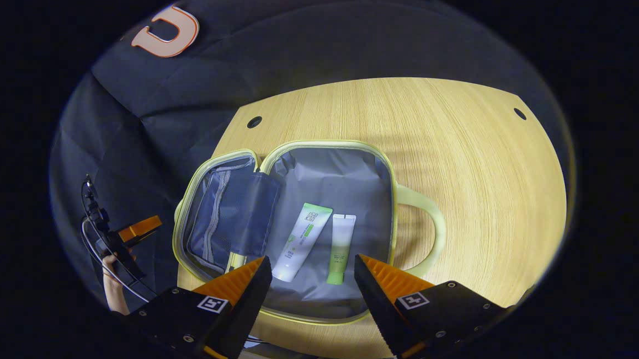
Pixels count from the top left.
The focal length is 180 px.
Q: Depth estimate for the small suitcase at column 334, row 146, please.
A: Somewhere near 0.267 m.
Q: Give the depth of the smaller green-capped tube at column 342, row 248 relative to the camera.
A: The depth is 0.245 m.
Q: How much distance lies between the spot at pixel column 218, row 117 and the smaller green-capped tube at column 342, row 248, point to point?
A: That's roughly 0.686 m.
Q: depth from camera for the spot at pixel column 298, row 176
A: The spot at pixel column 298, row 176 sits about 0.325 m away.
